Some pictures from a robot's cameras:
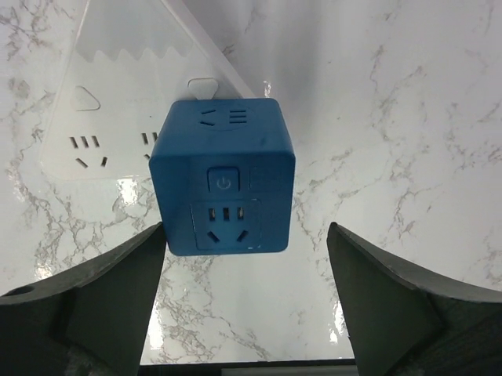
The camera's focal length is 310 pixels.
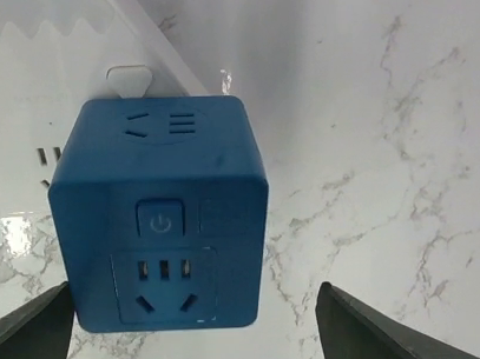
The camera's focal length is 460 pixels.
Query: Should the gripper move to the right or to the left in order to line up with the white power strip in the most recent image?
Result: left
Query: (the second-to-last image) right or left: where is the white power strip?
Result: left
